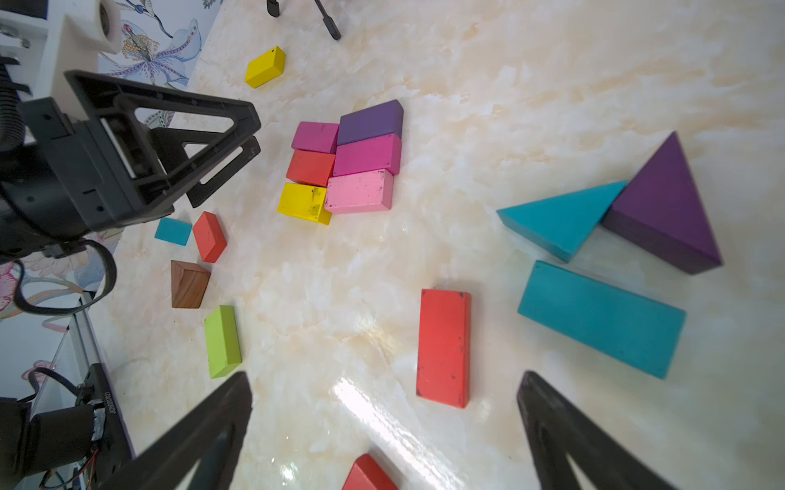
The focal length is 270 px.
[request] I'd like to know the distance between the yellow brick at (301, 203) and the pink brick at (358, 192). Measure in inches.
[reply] 2.7
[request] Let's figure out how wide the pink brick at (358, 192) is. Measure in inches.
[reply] 1.3
